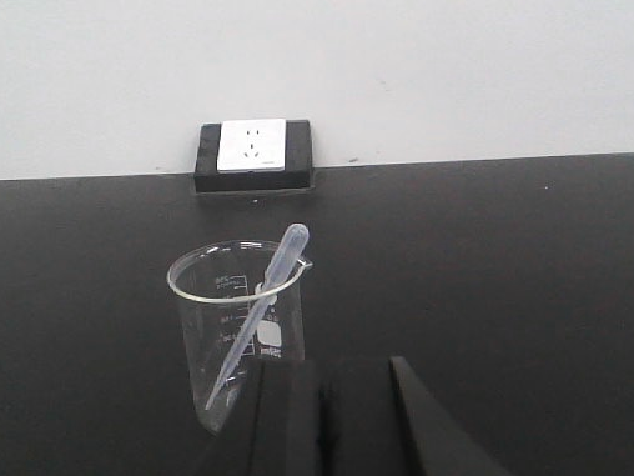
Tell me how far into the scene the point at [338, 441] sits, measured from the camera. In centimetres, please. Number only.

9.2

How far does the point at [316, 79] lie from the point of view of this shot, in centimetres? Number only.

81.6

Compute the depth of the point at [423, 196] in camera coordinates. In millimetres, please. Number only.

727

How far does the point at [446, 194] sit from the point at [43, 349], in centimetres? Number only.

46.6

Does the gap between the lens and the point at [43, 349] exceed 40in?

Nope.

